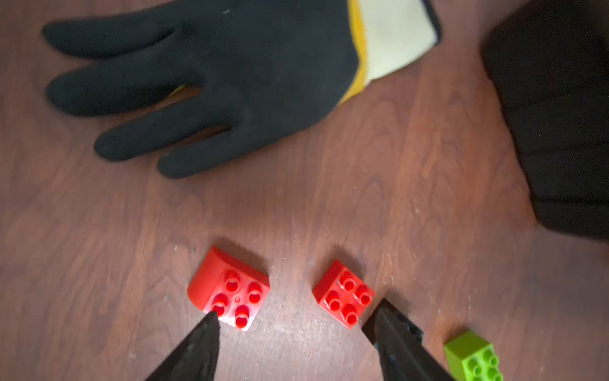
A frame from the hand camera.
The rounded red brick @ column 231, row 290 lies at roughly 0.133 m from the camera.
The left/right displacement of the square red brick @ column 344, row 297 relative to the tool tip is 0.032 m right.
Aligning the TCP with the rounded red brick @ column 231, row 290 requires a shift to the left.
The left/right displacement of the black work glove @ column 247, row 76 relative to the tool tip is 0.034 m left.
In the gripper's forward direction, the gap from the tips to the black work glove @ column 247, row 76 measures 0.094 m.
